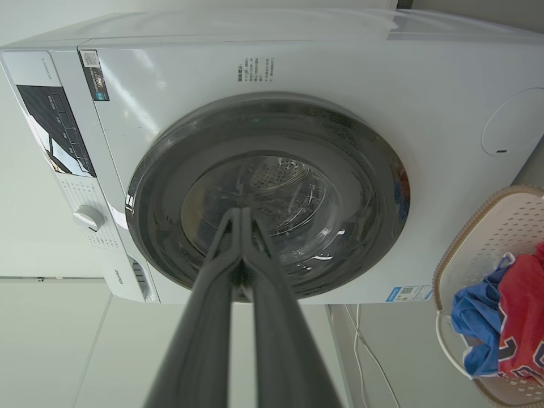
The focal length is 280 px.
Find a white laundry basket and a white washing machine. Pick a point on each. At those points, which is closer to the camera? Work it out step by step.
White laundry basket: at (526, 214), depth ~ 40.7 cm
White washing machine: at (344, 119), depth ~ 35.8 cm
Compare the depths: 35.8 < 40.7
Answer: white washing machine
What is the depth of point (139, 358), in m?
1.346
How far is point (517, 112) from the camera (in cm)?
39.9
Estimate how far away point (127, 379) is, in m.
1.282
